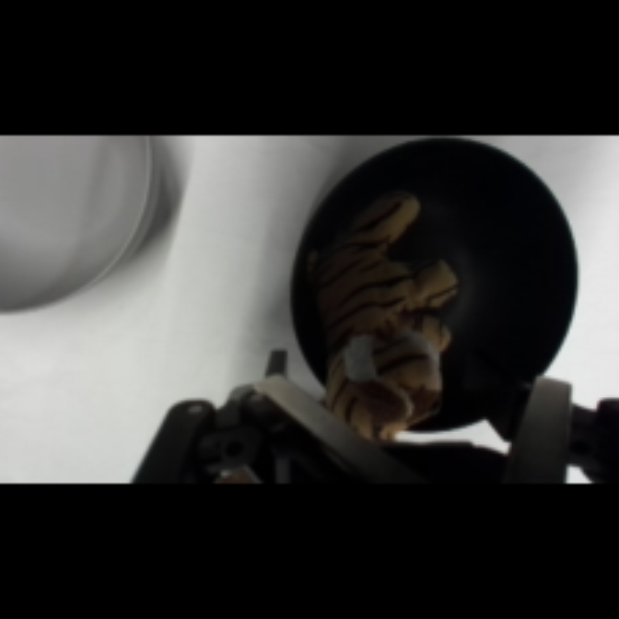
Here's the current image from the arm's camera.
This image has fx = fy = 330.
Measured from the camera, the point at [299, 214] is twenty-five centimetres away.
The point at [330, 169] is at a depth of twenty-four centimetres.
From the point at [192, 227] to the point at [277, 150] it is eight centimetres.
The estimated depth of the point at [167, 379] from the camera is twenty-six centimetres.
